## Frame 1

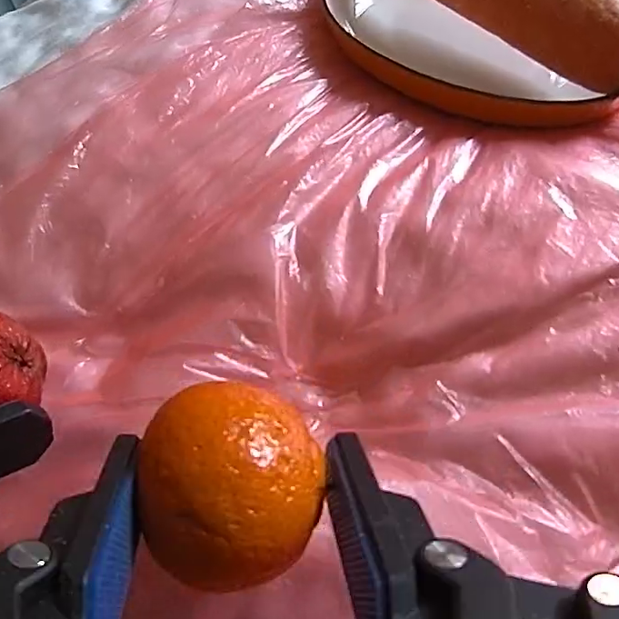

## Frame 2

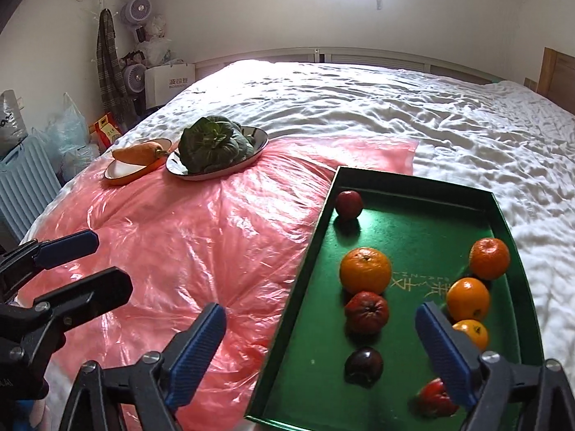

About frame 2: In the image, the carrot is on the left.
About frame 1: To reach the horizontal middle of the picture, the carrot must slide left.
